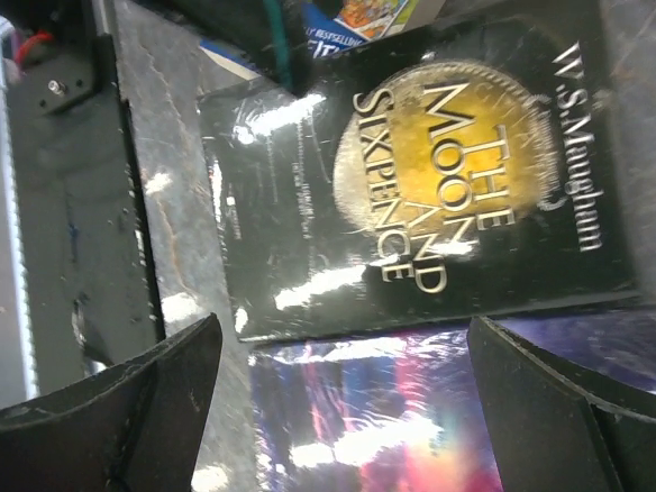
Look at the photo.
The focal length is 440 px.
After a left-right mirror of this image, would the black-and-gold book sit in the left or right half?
Left
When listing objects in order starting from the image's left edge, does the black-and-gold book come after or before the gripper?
After
